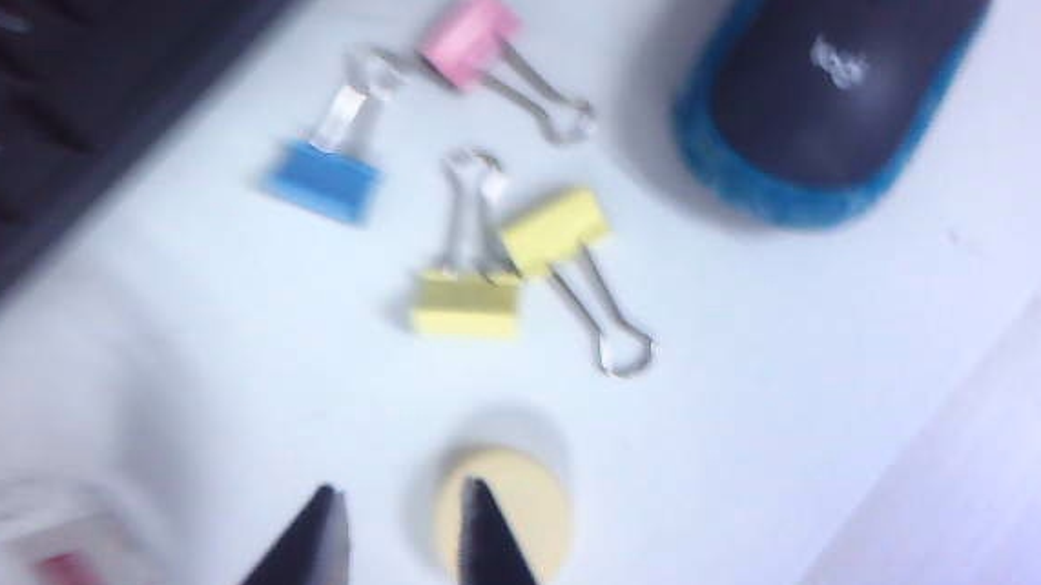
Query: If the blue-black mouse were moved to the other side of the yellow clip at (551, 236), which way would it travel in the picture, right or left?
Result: Left
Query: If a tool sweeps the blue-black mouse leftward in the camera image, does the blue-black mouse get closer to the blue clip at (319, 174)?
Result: Yes
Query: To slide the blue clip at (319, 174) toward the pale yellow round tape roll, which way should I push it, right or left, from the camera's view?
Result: Right
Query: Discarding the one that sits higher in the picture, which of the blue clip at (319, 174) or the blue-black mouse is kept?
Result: The blue clip
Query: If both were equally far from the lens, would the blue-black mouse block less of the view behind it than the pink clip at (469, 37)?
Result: No
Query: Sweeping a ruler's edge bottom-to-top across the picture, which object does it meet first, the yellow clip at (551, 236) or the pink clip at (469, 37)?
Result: The yellow clip
